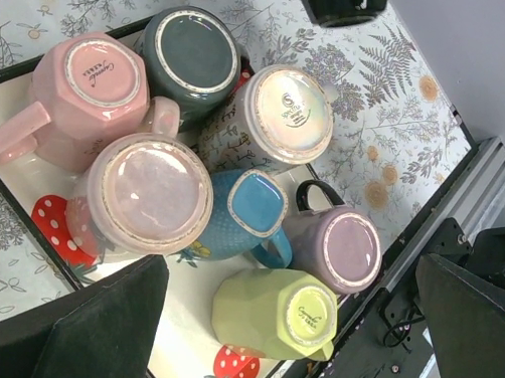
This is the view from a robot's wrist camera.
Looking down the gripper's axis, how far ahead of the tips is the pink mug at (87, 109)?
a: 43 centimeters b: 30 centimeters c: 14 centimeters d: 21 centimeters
c
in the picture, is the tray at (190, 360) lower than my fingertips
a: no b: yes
b
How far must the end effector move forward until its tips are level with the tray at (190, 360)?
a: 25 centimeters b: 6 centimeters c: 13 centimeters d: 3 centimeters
b
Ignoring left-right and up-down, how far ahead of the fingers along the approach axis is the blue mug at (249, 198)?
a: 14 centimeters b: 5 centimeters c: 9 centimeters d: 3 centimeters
a
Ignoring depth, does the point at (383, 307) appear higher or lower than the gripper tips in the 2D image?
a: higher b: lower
b
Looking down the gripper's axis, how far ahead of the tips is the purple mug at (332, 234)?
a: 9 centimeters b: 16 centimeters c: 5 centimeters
b
